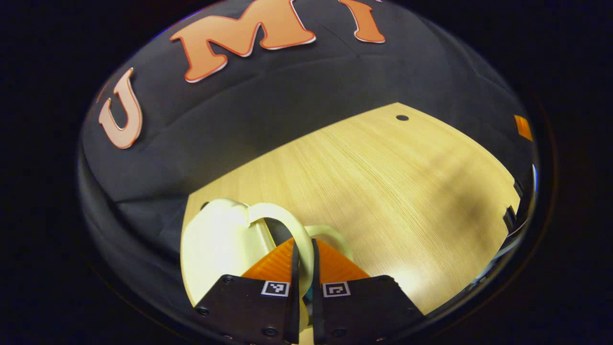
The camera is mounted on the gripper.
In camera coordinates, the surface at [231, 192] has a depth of 0.532 m.
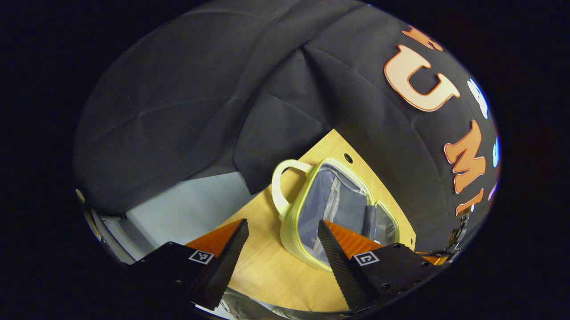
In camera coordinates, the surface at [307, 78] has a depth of 0.572 m.
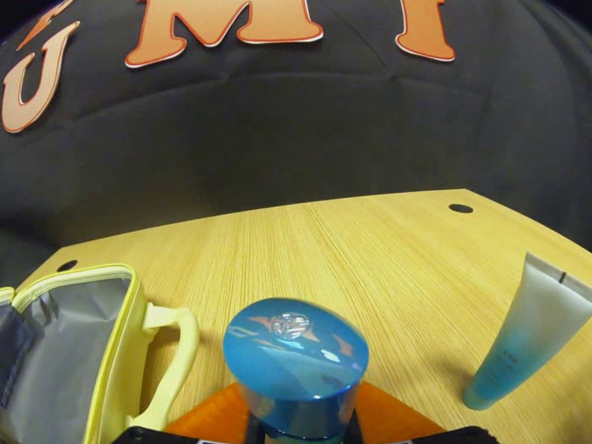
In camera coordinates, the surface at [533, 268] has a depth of 0.097 m.
